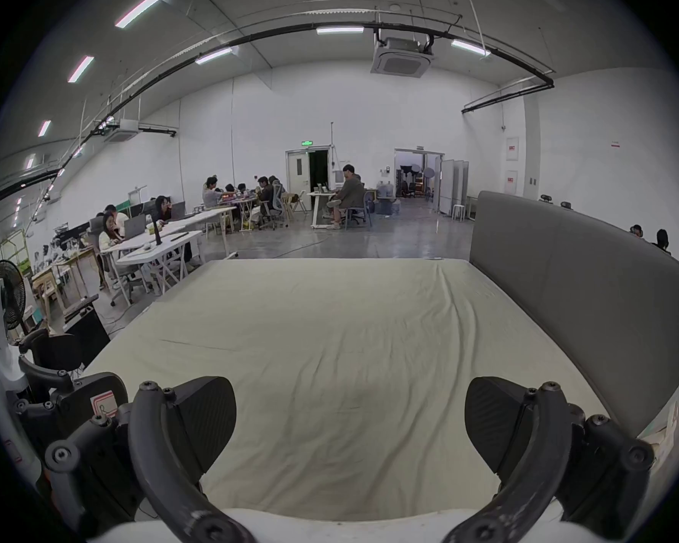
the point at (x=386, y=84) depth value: 517.4 cm
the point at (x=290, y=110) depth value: 566.5 cm
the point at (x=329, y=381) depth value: 56.4 cm
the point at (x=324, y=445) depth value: 38.3 cm
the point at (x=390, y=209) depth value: 589.0 cm
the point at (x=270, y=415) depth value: 45.7 cm
